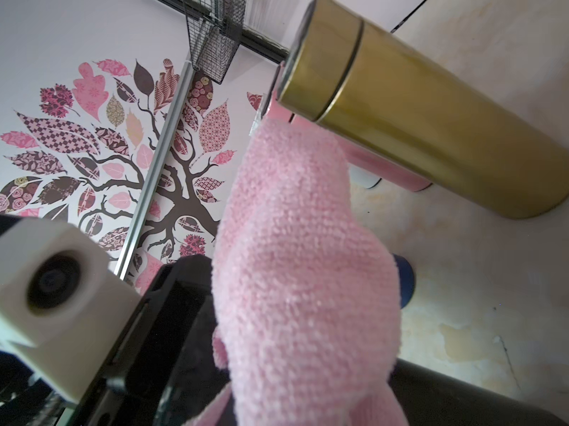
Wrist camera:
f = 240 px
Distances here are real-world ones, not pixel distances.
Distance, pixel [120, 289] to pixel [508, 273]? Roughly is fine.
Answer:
approx. 11 inches
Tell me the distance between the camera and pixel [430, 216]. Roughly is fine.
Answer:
approx. 11 inches
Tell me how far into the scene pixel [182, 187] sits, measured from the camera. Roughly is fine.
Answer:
approx. 29 inches
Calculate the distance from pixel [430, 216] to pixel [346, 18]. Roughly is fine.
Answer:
approx. 9 inches
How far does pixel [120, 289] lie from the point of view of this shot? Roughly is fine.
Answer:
approx. 5 inches
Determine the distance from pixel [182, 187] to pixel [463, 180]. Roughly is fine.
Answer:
approx. 28 inches
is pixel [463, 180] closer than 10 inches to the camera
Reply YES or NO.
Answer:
YES
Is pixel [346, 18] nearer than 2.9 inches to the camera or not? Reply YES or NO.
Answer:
NO
